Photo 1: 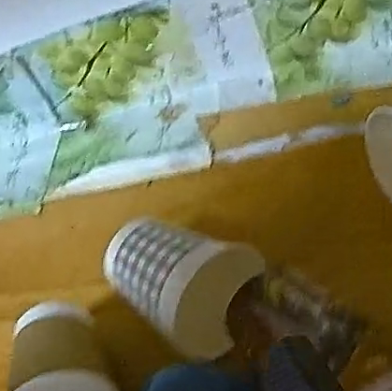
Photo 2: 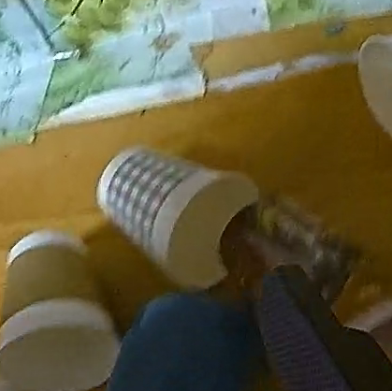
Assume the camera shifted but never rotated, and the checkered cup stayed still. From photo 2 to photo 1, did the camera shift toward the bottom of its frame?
no

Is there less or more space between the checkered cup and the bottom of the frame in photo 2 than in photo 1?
more

